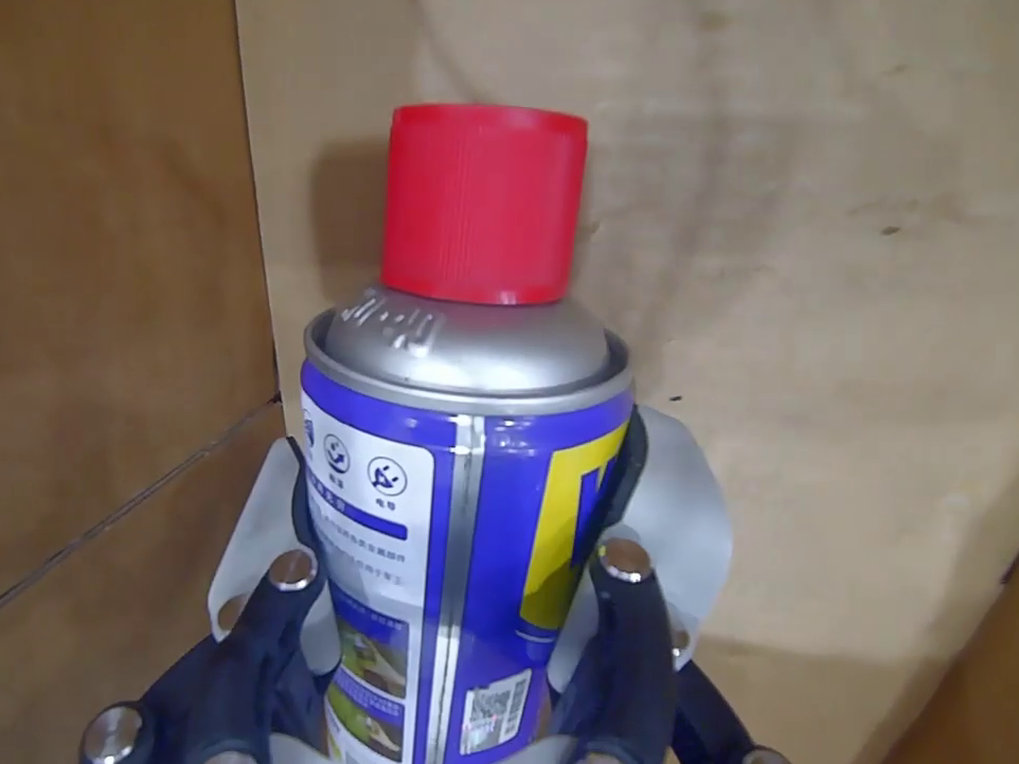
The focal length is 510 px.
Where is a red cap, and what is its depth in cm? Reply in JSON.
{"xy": [480, 208], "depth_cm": 7.8}
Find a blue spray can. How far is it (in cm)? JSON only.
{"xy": [463, 538], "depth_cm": 8.5}
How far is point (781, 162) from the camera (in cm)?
10.1
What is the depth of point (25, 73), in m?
0.071
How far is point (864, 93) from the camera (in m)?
0.092
